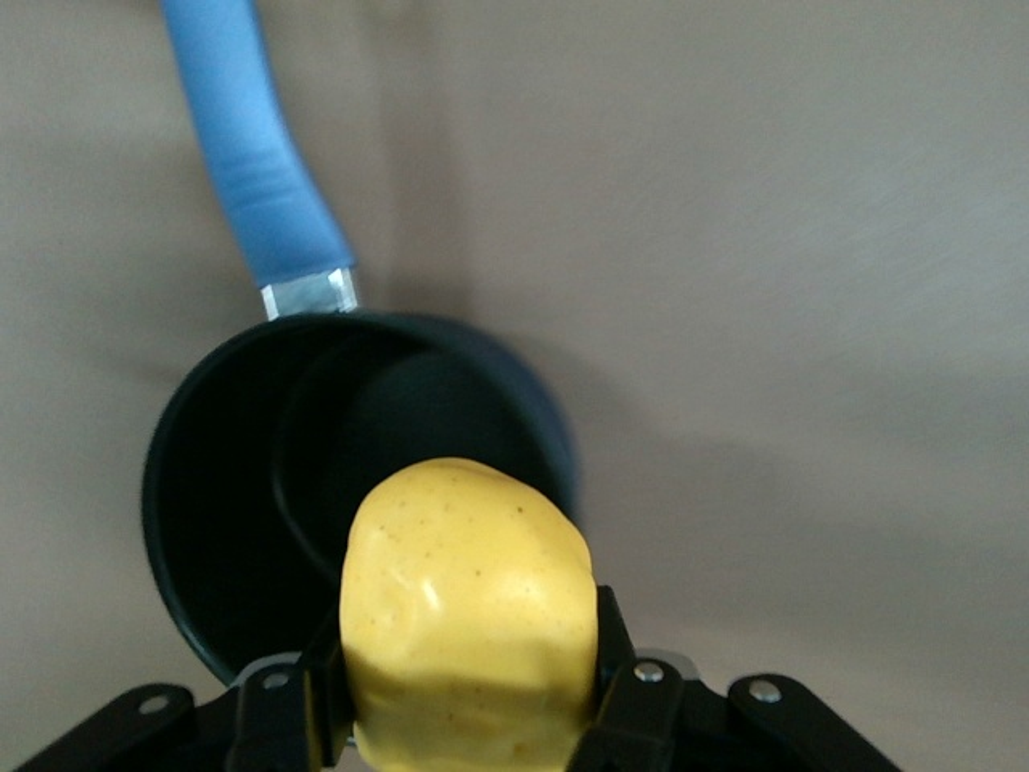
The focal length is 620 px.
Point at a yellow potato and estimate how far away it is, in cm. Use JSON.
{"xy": [470, 595], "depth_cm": 11.9}
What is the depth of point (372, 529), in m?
0.13
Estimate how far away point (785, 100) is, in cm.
25.9
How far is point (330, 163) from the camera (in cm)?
29.4
